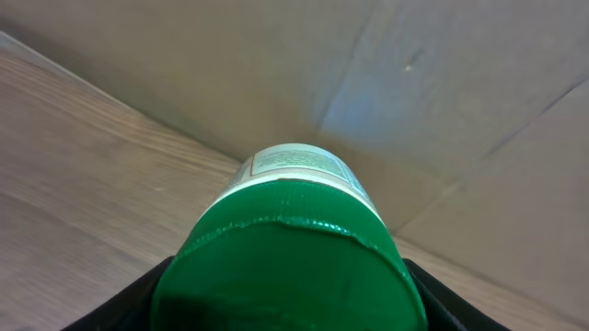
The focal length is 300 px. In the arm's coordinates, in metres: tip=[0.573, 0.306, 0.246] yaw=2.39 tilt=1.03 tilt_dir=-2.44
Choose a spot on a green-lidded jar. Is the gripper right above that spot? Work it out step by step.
Green-lidded jar: at (287, 265)
Spot straight below the gripper: (291, 273)
Gap right in the image ≈ -0.007 m
Gap up in the image ≈ -0.006 m (as if seen from straight overhead; perspective puts the point's pixel above the landing spot)
Image right, in the arm's axes = (cos(yaw), sin(yaw)) = (cos(2.39), sin(2.39)) = (-0.731, 0.683)
Image up, in the arm's axes = (-sin(yaw), cos(yaw)) = (-0.683, -0.731)
Move = gap right × image right + gap up × image up = -0.007 × (-0.731, 0.683) + (-0.006) × (-0.683, -0.731) = (0.009, 0.000) m
Target = tip + move = (0.573, 0.306) + (0.009, 0.000) = (0.582, 0.306) m
Length of the move = √(0.009² + 0.000²) = 0.009 m
Lined up (within 0.02 m)? 0.009 < 0.02, so yes
